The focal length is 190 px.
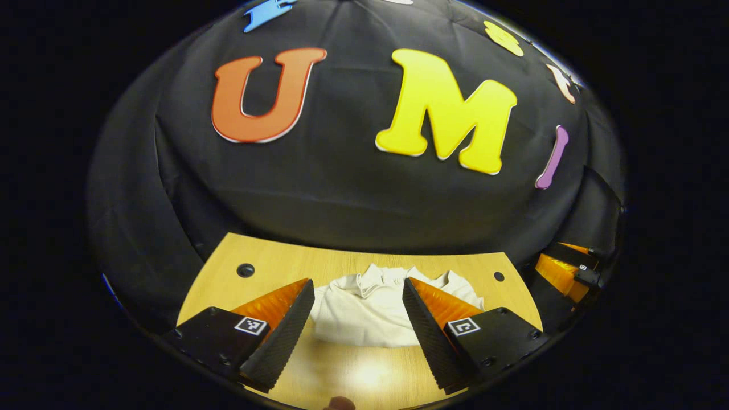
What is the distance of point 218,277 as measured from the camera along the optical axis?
0.299 meters

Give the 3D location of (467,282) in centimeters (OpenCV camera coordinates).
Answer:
(27.4, 22.2, 38.6)

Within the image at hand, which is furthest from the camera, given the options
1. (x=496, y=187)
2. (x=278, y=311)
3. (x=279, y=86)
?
(x=496, y=187)

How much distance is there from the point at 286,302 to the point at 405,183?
330 mm

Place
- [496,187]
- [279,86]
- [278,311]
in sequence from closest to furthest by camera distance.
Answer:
[278,311], [279,86], [496,187]

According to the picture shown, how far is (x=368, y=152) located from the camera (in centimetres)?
34.0

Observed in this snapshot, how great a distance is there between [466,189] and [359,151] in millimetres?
254

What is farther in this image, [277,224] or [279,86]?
[277,224]

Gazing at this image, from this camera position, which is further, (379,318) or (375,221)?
(375,221)

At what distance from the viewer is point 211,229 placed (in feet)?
1.584

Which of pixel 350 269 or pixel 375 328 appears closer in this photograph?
pixel 375 328

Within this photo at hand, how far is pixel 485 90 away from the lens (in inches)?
9.10

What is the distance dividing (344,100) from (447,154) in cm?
23.3

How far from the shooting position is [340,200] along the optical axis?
39.7cm

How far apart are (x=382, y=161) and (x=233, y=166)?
356 mm

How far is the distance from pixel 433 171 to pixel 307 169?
26.1 cm

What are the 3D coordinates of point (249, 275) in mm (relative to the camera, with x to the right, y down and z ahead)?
(-263, 177, 333)

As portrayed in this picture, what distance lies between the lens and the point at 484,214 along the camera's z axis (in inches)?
16.16

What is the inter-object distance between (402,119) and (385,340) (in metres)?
0.461

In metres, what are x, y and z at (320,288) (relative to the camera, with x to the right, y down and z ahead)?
(-0.089, 0.193, 0.343)

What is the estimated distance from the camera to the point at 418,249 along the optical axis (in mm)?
479

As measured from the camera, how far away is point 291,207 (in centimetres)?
41.4

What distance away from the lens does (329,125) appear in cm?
31.2
